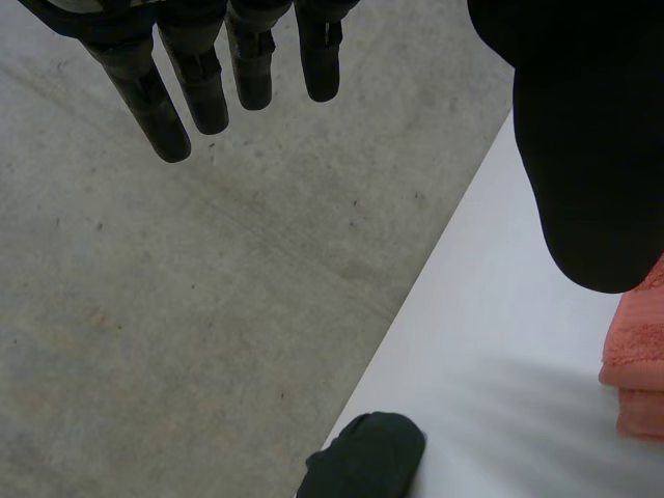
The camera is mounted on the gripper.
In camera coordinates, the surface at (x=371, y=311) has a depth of 28.0 in.
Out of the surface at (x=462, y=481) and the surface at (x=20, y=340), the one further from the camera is the surface at (x=20, y=340).
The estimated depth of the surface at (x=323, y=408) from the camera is 26.5 in.
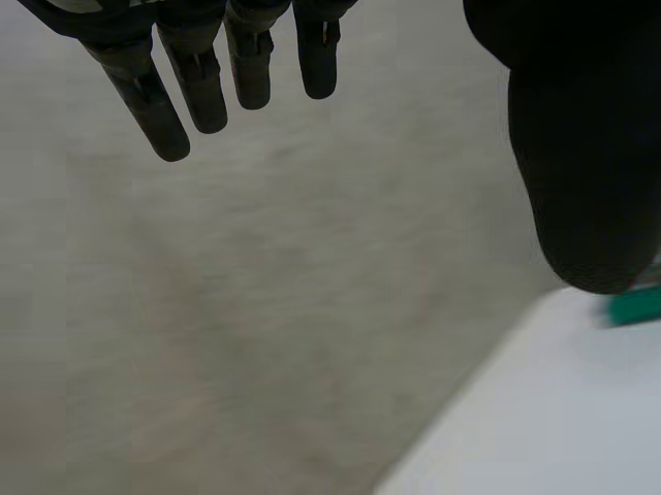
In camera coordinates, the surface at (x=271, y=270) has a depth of 27.6 in.
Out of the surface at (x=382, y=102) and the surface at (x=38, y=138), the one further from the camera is the surface at (x=382, y=102).
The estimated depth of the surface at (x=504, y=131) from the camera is 41.8 in.
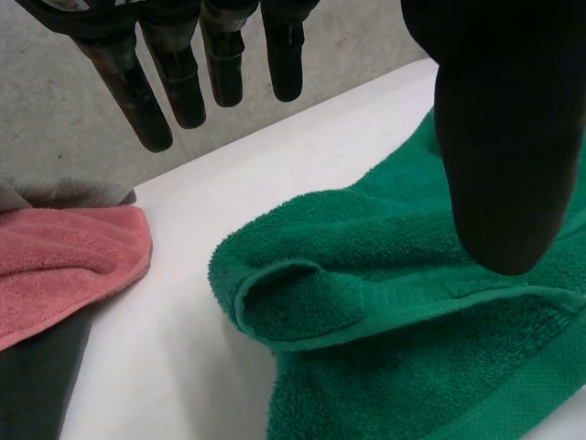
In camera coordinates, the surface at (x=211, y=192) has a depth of 20.2 in.
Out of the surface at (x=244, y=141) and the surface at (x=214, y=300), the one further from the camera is the surface at (x=244, y=141).
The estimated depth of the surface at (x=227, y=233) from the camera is 15.2 in.
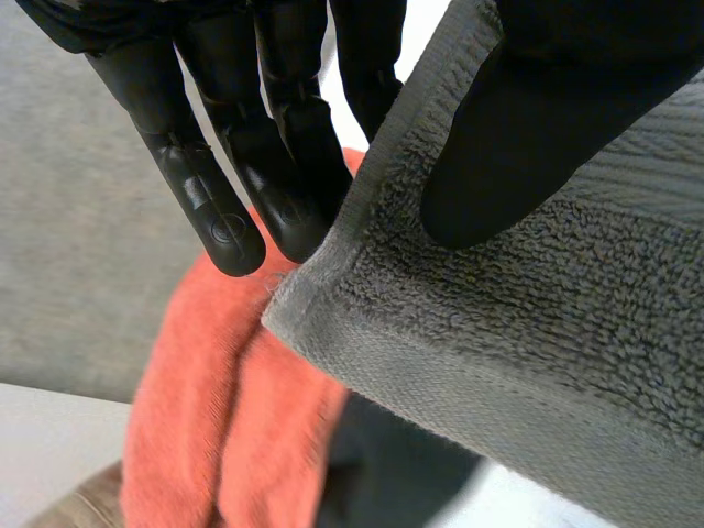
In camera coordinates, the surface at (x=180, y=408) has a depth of 10.4 in.
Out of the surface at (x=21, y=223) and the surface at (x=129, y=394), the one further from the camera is the surface at (x=129, y=394).
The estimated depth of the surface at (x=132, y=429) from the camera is 11.4 in.
